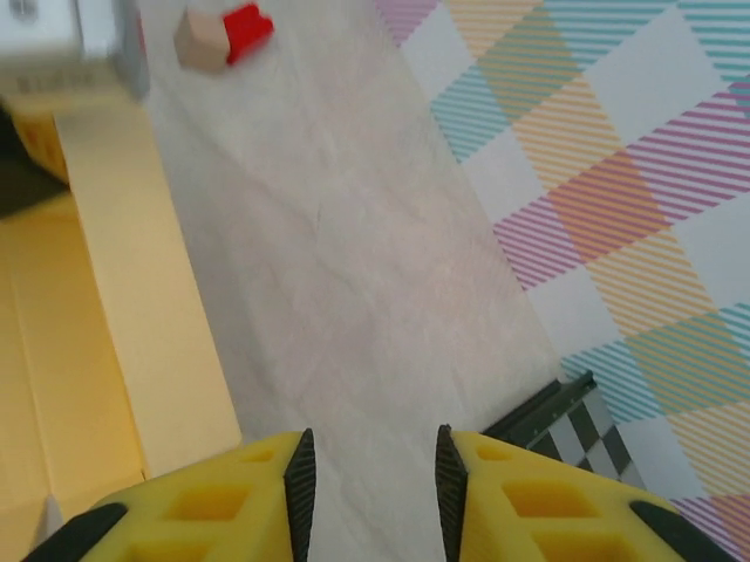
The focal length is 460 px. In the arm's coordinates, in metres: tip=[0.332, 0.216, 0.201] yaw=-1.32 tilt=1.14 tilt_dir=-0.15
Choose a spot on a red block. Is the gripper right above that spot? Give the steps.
Red block: at (249, 28)
Where the gripper would land: (120, 512)
Error right in the picture ≈ 0.002 m
Error up in the picture ≈ 0.368 m
Picture right, in the arm's axes = (cos(yaw), sin(yaw)) = (cos(-1.32), sin(-1.32)) = (0.248, -0.969)
Picture up, in the arm's axes = (-sin(yaw), cos(yaw)) = (0.969, 0.248)
Move = error right * picture right + error up * picture up = 0.002 * (0.248, -0.969) + 0.368 * (0.969, 0.248) = (0.357, 0.089) m
Goal = tip + move = (0.332, 0.216) + (0.357, 0.089) = (0.689, 0.305) m
Length of the move = sqrt(0.357^2 + 0.089^2) = 0.368 m
Lined up (within 0.02 m)? 0.368 >= 0.02, so no
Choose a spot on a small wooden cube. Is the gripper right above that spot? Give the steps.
Small wooden cube: at (202, 41)
Where the gripper would land: (120, 512)
Error right in the picture ≈ -0.030 m (as if seen from straight overhead; perspective puts the point's pixel right of the landing spot)
Error up in the picture ≈ 0.311 m
Picture right, in the arm's axes = (cos(yaw), sin(yaw)) = (cos(-1.32), sin(-1.32)) = (0.248, -0.969)
Picture up, in the arm's axes = (-sin(yaw), cos(yaw)) = (0.969, 0.248)
Move = error right * picture right + error up * picture up = -0.030 * (0.248, -0.969) + 0.311 * (0.969, 0.248) = (0.294, 0.106) m
Goal = tip + move = (0.332, 0.216) + (0.294, 0.106) = (0.626, 0.322) m
Length of the move = sqrt(0.294^2 + 0.106^2) = 0.313 m
Lined up (within 0.02 m)? 0.313 >= 0.02, so no
